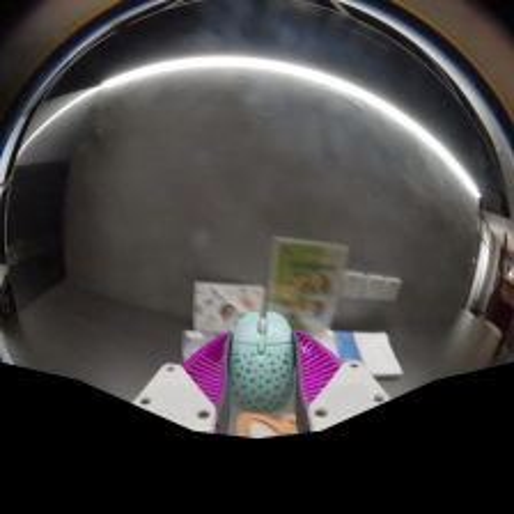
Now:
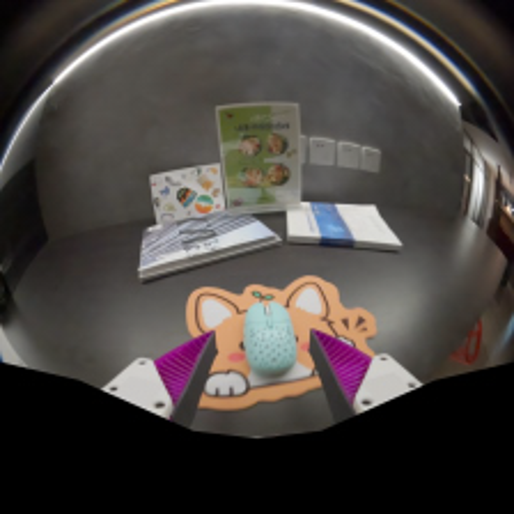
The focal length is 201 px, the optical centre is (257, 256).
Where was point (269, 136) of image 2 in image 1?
[315, 275]
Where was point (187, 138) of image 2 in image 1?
[238, 255]
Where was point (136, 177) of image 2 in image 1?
[180, 275]
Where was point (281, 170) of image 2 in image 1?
[317, 306]
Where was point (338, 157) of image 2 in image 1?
[366, 290]
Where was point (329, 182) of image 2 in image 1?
[352, 311]
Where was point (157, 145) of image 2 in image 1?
[207, 252]
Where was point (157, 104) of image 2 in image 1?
[214, 206]
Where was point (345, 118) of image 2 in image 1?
[379, 252]
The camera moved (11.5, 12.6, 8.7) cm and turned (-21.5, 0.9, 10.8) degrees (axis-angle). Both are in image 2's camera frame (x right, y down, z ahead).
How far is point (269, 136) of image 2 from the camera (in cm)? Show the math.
In image 1: (315, 275)
Lens distortion: too large to triangulate
Depth ≈ 45.0 cm
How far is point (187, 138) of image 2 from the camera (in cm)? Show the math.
In image 1: (238, 255)
Lens distortion: too large to triangulate
Depth ≈ 48.4 cm
